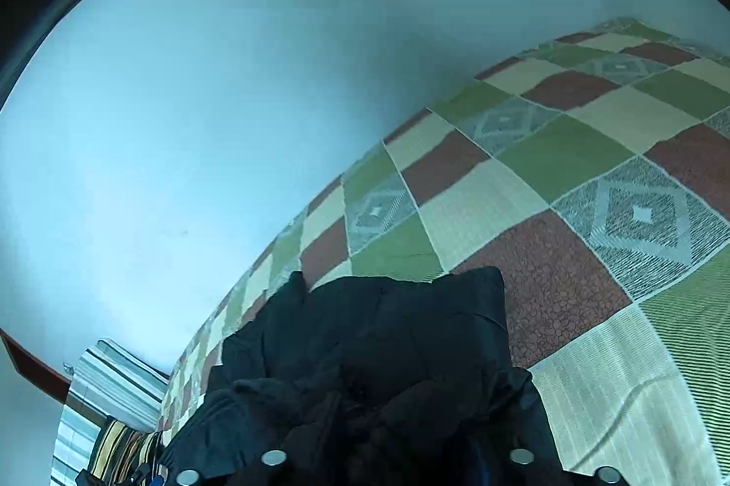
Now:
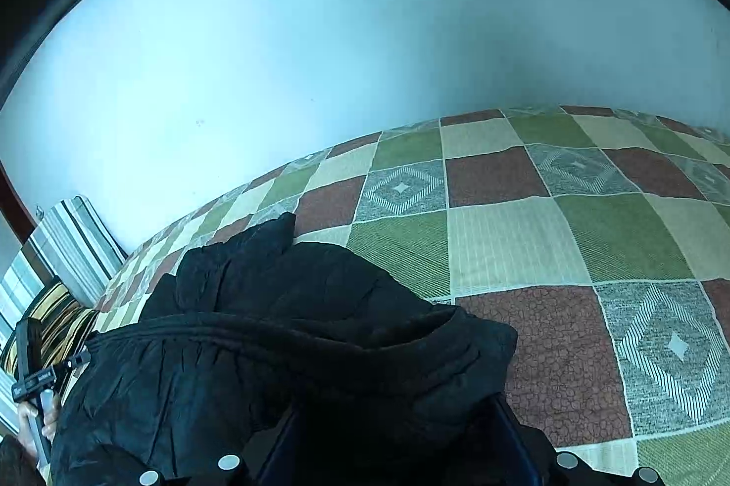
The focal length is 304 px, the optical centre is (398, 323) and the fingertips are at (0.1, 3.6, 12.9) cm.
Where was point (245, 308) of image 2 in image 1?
[288, 362]
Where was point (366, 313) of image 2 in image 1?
[380, 319]
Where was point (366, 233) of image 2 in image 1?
[363, 258]
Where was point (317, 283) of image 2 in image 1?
[337, 314]
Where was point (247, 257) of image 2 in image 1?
[276, 322]
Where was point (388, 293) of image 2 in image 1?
[393, 294]
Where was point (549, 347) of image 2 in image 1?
[532, 269]
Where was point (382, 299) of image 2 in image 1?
[390, 301]
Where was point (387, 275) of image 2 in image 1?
[390, 280]
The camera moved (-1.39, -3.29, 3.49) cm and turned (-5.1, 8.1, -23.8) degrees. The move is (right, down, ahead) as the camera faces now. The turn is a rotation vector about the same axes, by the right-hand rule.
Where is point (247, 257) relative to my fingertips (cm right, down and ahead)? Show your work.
In image 1: (276, 322)
Lens distortion: too large to triangulate
Depth by eye ≈ 28.3 cm
Right of the camera ≈ -15.7 cm
Down from the camera ≈ -6.9 cm
From the fingertips = (right, down, depth) − fingertips = (-15.7, -6.9, 28.3) − (0.1, 3.6, 12.9) = (-15.8, -10.5, 15.4) cm
Would the fingertips close on that exact spot? no
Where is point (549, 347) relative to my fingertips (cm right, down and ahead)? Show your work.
In image 1: (532, 269)
Lens distortion: small
Without the rotation = (532, 269) rotated by (5.1, -8.1, 23.8) degrees = (501, 293)
Shift in y = 293 − 347 = -54 px
Pixels from centre = 293 − 323 = -30 px
Depth = (focal length × move down − pixels from centre × move ahead) / shift = (304 × (-3.29) − (-30) × 3.49) / (-54) = (-1000.16 − (-104.7)) / (-54) = -895.46 / (-54) = 16.6 cm
Right of the camera ≈ 9.0 cm
Down from the camera ≈ 1.4 cm
From the fingertips = (right, down, depth) − fingertips = (9.0, 1.4, 16.6) − (0.1, 3.6, 12.9) = (8.9, -2.2, 3.7) cm
Would the fingertips close on that exact spot? no
